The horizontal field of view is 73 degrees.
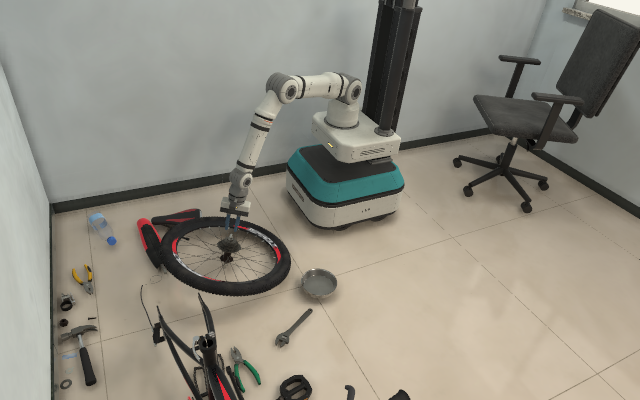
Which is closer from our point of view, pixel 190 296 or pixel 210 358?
pixel 210 358

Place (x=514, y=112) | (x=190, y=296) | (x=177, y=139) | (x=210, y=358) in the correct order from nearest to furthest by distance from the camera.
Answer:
1. (x=210, y=358)
2. (x=190, y=296)
3. (x=177, y=139)
4. (x=514, y=112)

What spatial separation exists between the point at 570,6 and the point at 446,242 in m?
1.660

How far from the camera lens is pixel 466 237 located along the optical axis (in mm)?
2163

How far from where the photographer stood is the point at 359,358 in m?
1.549

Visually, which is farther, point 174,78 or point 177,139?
point 177,139

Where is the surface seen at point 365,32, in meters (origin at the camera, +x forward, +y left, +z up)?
(2.233, -0.235, 0.864)

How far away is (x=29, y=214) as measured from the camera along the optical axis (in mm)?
1534

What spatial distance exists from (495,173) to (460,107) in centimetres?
60.1

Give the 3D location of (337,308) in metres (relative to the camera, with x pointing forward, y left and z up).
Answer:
(1.724, -0.070, -0.432)

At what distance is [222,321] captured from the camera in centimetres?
162.4

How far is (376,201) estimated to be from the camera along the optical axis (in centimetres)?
207.7

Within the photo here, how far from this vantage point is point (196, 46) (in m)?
1.896

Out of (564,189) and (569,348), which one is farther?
(564,189)

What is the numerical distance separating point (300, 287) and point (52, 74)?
51.28 inches

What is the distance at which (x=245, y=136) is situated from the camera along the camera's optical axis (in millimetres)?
2262

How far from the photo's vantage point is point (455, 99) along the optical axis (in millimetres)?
2809

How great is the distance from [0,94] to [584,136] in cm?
294.2

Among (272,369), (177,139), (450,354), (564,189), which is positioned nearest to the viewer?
(272,369)

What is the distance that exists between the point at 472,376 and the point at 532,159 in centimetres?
186.3

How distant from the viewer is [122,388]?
1.382 meters

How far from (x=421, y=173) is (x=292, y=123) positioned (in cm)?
85.2

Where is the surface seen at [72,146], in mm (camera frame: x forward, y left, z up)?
(1899, 1086, 235)
